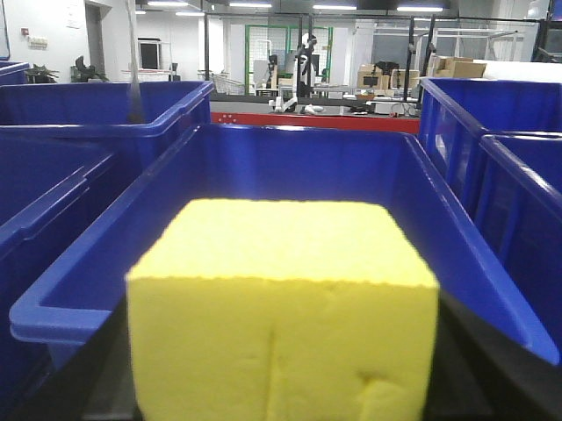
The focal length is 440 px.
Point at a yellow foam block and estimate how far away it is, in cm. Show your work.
Location: (276, 310)
Endpoints: (129, 310), (435, 310)
Size in the image = 435 - 129 = 306 px
Physical size ≈ 5.1 cm
Distance from the camera = focal length * physical size / size in the image = 440 * 5.1 / 306 = 7.3 cm
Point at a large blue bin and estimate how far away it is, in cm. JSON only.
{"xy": [217, 161], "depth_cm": 72.2}
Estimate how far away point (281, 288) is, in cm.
7.0
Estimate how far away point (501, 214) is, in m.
0.58
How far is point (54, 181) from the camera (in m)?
0.62
